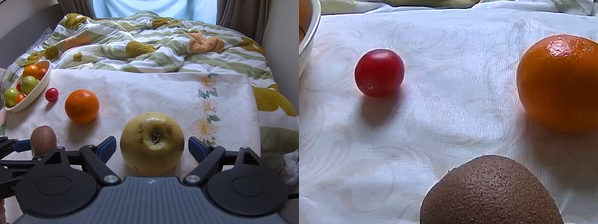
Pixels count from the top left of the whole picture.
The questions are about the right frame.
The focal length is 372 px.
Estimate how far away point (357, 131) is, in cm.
20.4
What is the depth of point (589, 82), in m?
0.178
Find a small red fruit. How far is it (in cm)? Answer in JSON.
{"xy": [378, 73], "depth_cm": 20.7}
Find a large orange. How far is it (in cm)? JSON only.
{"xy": [569, 83], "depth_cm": 17.9}
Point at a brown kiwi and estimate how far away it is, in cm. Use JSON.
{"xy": [490, 220], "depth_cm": 12.1}
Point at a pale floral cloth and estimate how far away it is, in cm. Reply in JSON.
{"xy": [445, 120], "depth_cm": 20.9}
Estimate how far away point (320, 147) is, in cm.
19.7
